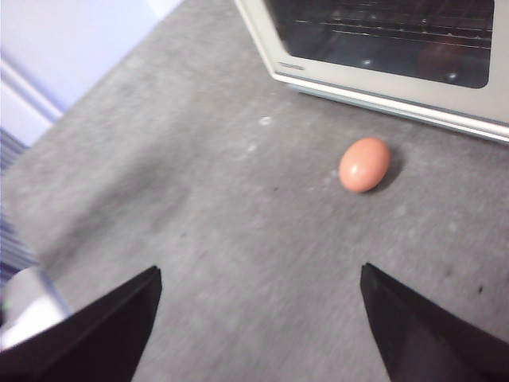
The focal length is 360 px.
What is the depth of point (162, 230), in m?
0.45
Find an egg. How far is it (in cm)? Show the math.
Pixel: (365, 165)
Opposite edges: (347, 189), (381, 139)
Size in pixels = sqrt((381 - 347)^2 + (189 - 139)^2) = 60 px
Actual size: about 6.0 cm
Distance from the camera = focal length * actual size / size in pixels = 360 * 6.0 / 60 = 36.0 cm
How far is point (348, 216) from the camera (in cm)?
35.5
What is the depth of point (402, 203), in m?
0.34
